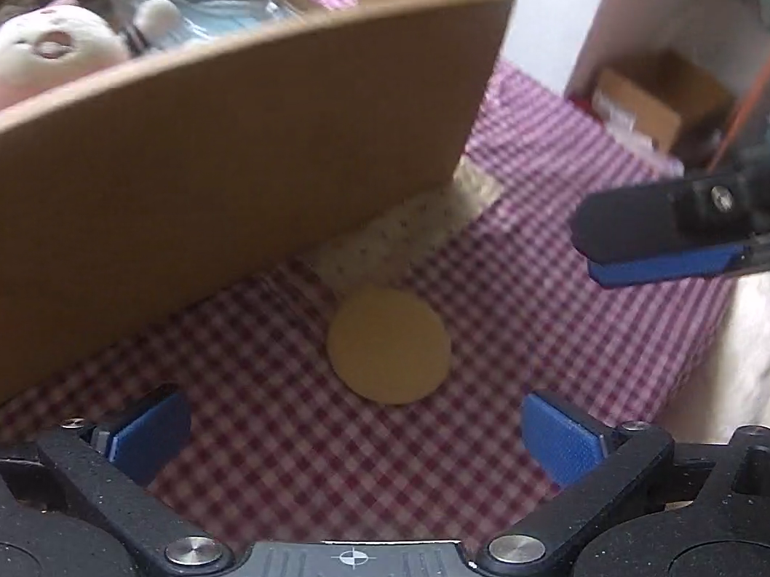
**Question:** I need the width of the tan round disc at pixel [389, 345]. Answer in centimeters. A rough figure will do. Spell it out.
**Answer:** Five centimetres.

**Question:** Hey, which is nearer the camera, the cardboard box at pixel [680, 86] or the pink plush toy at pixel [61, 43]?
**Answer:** The pink plush toy.

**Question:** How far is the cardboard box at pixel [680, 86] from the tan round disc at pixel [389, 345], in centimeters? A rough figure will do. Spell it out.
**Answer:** One hundred eleven centimetres.

